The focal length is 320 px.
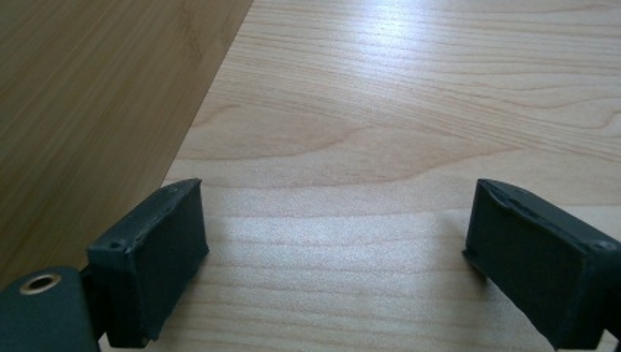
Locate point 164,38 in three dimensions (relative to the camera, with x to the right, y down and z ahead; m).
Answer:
(-0.046, -0.043, 0.100)

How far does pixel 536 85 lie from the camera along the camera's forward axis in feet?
0.431

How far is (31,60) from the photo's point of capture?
0.061 m

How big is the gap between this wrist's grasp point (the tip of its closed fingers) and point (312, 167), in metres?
0.012

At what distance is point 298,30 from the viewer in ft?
0.488

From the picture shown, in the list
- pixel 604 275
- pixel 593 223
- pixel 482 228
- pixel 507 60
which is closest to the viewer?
pixel 604 275

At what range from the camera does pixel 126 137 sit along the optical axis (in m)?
0.090

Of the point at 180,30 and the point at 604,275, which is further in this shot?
the point at 180,30

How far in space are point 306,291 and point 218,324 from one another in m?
0.026

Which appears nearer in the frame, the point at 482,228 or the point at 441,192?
the point at 482,228

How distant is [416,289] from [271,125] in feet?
0.248

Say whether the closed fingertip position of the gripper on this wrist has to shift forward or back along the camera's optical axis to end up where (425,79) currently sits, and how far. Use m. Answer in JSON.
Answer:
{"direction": "forward", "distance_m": 0.021}

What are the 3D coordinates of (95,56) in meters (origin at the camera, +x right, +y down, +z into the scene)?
(-0.051, -0.028, 0.075)

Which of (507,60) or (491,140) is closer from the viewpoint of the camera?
(491,140)

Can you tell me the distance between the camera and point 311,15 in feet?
0.506

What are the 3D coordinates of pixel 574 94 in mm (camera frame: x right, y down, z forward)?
(108, -33, 129)

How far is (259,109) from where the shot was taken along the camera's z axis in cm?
12.6

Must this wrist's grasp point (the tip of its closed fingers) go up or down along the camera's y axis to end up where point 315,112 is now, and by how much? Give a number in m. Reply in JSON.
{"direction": "up", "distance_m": 0.031}

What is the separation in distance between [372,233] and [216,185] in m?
0.055

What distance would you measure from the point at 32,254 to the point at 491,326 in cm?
11.5

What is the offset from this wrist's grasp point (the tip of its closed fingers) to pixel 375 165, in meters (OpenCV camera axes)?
(0.015, -0.010, 0.001)

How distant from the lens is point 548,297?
0.062 meters

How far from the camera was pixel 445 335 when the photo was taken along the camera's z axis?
0.285ft

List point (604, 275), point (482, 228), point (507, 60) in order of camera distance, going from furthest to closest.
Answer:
point (507, 60) → point (482, 228) → point (604, 275)

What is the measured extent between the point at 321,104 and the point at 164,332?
0.306 feet

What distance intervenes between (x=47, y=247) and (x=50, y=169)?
0.018 meters

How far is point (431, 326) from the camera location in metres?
0.088
